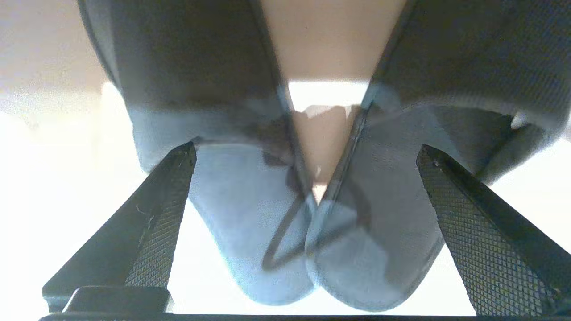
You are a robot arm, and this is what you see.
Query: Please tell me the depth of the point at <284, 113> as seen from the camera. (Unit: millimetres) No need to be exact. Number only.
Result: 180
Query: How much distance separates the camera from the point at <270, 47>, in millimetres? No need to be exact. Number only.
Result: 178
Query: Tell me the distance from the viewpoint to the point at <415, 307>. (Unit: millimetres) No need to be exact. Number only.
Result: 296
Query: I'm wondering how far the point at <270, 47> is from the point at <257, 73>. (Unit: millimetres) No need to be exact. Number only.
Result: 21
